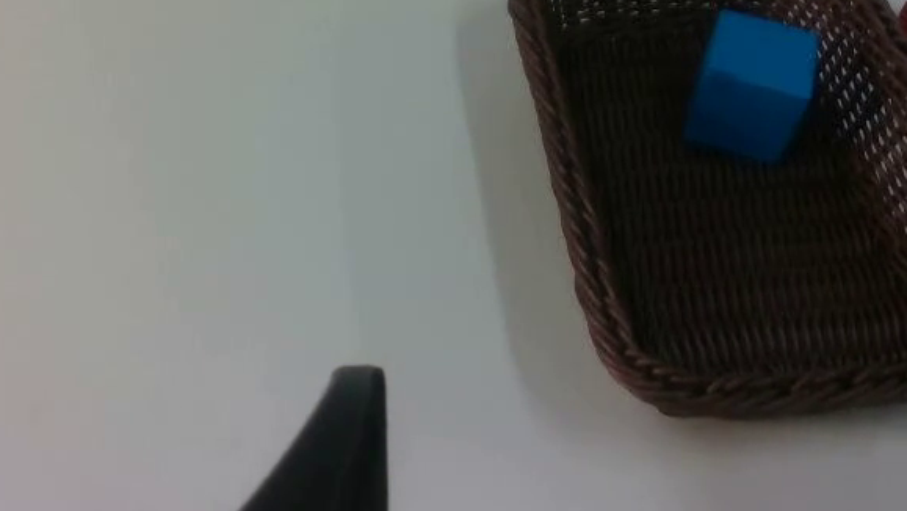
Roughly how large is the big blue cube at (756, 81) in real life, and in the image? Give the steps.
Real size ~ 6.9 cm
Opposite edges: (735, 155), (773, 23)
Size in the image = sqrt((773 - 735)**2 + (155 - 23)**2) = 137 px
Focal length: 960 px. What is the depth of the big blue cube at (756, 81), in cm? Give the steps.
Distance from the camera = focal length * real size / size in the image = 960 * 6.9 / 137 = 48.4 cm
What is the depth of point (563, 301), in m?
0.46
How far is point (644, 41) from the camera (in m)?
0.57
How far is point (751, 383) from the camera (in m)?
0.36
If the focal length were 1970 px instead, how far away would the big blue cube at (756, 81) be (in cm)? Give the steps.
Distance from the camera = focal length * real size / size in the image = 1970 * 6.9 / 137 = 99.2 cm
